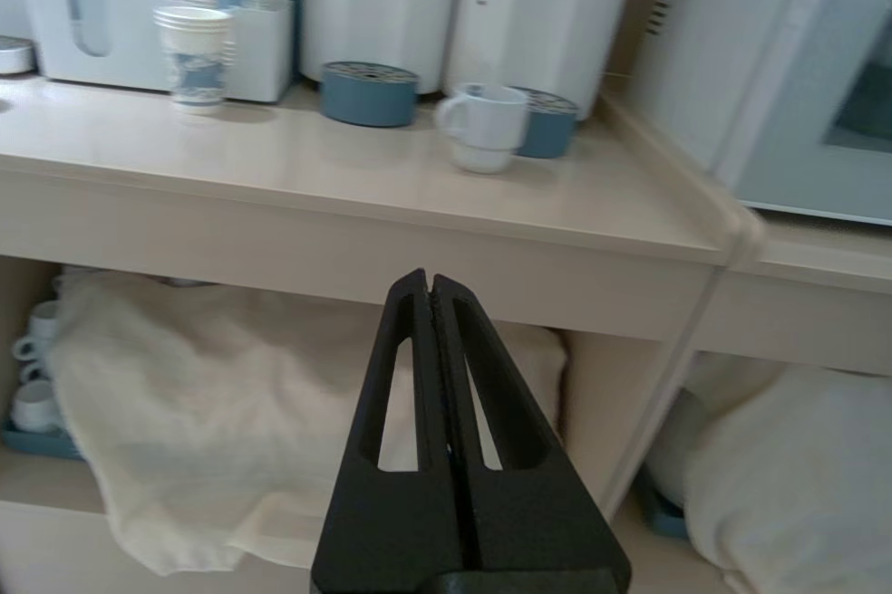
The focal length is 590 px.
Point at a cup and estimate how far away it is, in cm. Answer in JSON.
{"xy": [480, 117], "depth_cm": 55.5}
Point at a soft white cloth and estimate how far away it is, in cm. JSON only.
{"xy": [207, 375], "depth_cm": 77.7}
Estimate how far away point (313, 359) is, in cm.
76.6
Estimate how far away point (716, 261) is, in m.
0.509
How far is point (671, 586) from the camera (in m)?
0.789
